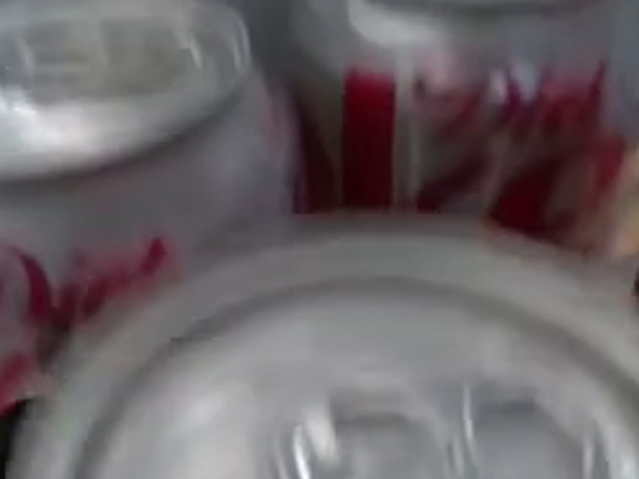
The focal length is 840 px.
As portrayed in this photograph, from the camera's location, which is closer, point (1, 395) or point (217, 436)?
point (217, 436)

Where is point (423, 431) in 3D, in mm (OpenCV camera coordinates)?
(9, 16, 70)

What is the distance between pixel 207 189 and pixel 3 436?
38 millimetres

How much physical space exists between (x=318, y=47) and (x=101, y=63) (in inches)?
1.51

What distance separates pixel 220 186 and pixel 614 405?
5.3 centimetres

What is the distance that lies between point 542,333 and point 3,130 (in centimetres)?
6.7

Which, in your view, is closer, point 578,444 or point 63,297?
point 578,444

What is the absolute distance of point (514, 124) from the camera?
0.424 feet

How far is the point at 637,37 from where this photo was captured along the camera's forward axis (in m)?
0.136

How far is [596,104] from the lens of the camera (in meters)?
0.132

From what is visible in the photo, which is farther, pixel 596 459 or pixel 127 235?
pixel 127 235

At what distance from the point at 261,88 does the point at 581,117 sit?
0.050 m

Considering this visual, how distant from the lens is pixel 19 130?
10.1cm

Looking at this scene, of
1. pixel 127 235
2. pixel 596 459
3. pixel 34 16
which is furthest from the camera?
pixel 34 16

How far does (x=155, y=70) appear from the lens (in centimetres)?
11.0

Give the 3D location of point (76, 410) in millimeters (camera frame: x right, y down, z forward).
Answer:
(-22, 15, 72)

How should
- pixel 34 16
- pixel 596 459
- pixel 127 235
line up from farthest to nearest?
pixel 34 16, pixel 127 235, pixel 596 459

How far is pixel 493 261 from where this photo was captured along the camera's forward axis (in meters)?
0.083

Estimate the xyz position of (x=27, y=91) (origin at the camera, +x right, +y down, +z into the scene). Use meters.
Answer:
(-0.038, -0.019, 0.108)

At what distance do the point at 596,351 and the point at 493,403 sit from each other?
1.3cm

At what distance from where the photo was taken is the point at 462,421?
7.0cm

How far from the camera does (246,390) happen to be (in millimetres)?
74

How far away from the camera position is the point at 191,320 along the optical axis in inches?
3.10
